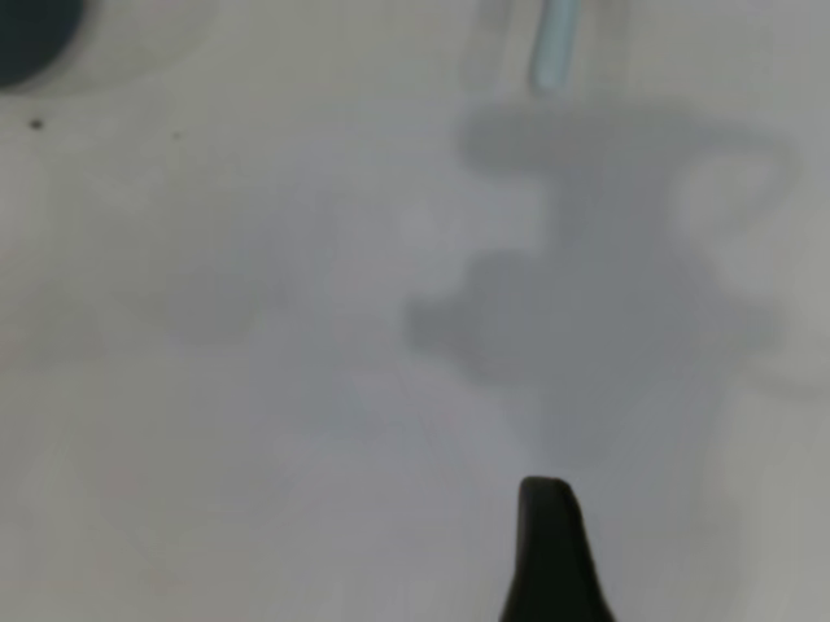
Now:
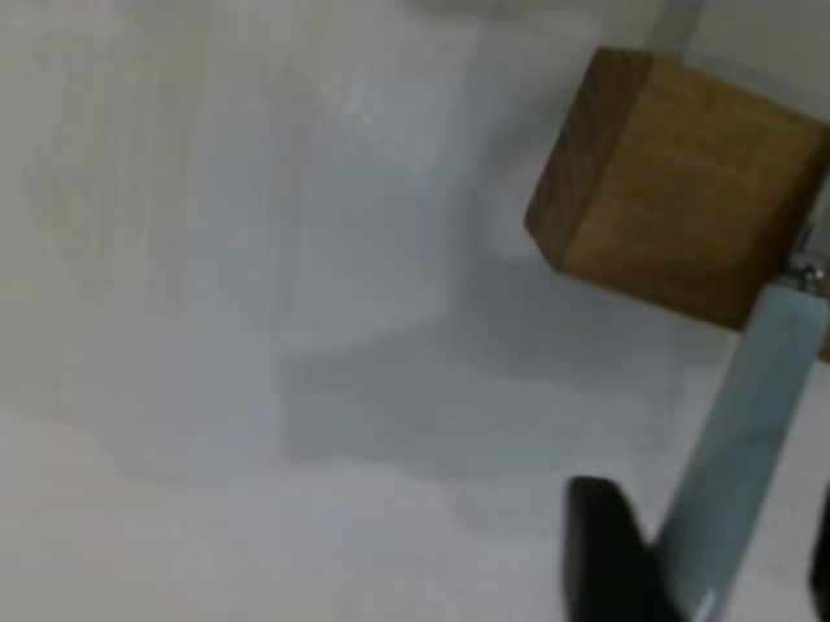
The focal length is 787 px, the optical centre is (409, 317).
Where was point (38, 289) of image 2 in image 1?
[279, 40]
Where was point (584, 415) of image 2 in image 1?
[532, 73]
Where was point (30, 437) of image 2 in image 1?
[277, 116]
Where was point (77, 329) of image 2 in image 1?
[296, 58]
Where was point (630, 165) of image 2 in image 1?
out of view
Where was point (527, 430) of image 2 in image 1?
[506, 85]
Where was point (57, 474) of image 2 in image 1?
[290, 135]
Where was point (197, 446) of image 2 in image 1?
[352, 113]
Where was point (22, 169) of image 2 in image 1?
out of view
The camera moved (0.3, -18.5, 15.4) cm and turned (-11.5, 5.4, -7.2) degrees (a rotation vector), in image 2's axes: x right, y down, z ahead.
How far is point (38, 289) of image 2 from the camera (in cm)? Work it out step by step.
Same point in image 1: (279, 40)
Lens distortion: small
With the camera's turn undone = (279, 40) rotated by (11.5, -5.4, 7.2) degrees = (235, -183)
Parallax in y = -183 - 289 = -472 px
Pixels from centre = -183 - 317 = -500 px
Depth = (focal length * move down - pixels from centre * move ahead) / parallax = (787 * (-18.5) - (-500) * 15.4) / (-472) = (-14559.5 - (-7700)) / (-472) = -6859.5 / (-472) = 14.5 cm
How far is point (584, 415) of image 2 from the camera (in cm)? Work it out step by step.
Same point in image 1: (532, 73)
Lens distortion: small
With the camera's turn undone = (532, 73) rotated by (11.5, -5.4, 7.2) degrees = (506, -95)
Parallax in y = -95 - 415 = -510 px
Pixels from centre = -95 - 317 = -412 px
Depth = (focal length * move down - pixels from centre * move ahead) / parallax = (787 * (-18.5) - (-412) * 15.4) / (-510) = (-14559.5 - (-6344.8)) / (-510) = -8214.7 / (-510) = 16.1 cm
